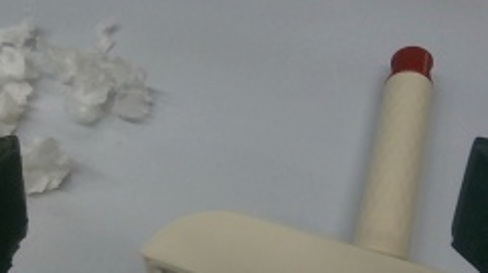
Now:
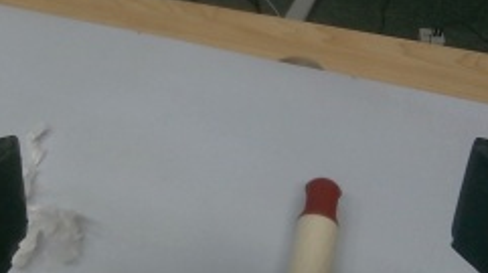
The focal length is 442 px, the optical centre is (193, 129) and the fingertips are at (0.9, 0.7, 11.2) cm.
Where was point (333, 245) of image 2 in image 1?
[428, 98]
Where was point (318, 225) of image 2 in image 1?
[412, 80]
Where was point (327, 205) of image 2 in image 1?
[419, 65]
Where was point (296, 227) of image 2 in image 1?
[385, 86]
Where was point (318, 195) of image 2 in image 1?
[409, 58]
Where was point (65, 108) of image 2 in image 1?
[136, 9]
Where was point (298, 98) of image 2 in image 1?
[376, 2]
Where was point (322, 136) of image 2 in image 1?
[405, 29]
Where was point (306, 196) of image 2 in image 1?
[395, 63]
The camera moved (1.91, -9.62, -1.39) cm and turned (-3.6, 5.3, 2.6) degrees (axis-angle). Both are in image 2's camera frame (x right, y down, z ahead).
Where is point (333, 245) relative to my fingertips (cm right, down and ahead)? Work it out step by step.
Match in image 1: (428, 98)
Lens distortion: small
Without the rotation = (428, 98) rotated by (3.6, -5.3, -2.6) degrees = (377, 62)
Parallax in y = 62 - 245 = -183 px
Pixels from centre = 62 - 129 = -67 px
Depth = (focal length * move down - pixels from centre * move ahead) / parallax = (442 * (-9.62) - (-67) * (-1.39)) / (-183) = (-4252.04 - 93.13) / (-183) = -4345.17 / (-183) = 23.7 cm
Right of the camera = (x - centre x) * depth / focal length = (333 - 193) * 23.7 / 442 = 7.5 cm
Down from the camera = (y - centre y) * depth / focal length = (245 - 129) * 23.7 / 442 = 6.2 cm
From the fingertips = (right, down, depth) - fingertips = (7.5, 6.2, 23.7) - (0.9, 0.7, 11.2) = (6.6, 5.5, 12.5) cm
Between the fingers? no
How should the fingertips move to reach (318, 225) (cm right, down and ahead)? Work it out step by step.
Match in image 1: (412, 80)
Lens distortion: small
Without the rotation = (412, 80) rotated by (3.6, -5.3, -2.6) degrees = (362, 45)
Parallax in y = 45 - 225 = -180 px
Pixels from centre = 45 - 129 = -84 px
Depth = (focal length * move down - pixels from centre * move ahead) / parallax = (442 * (-9.62) - (-84) * (-1.39)) / (-180) = (-4252.04 - 116.76) / (-180) = -4368.8 / (-180) = 24.3 cm
Right of the camera = (x - centre x) * depth / focal length = (318 - 193) * 24.3 / 442 = 6.9 cm
Down from the camera = (y - centre y) * depth / focal length = (225 - 129) * 24.3 / 442 = 5.3 cm
From the fingertips = (right, down, depth) - fingertips = (6.9, 5.3, 24.3) - (0.9, 0.7, 11.2) = (6.0, 4.6, 13.1) cm
Between the fingers? no
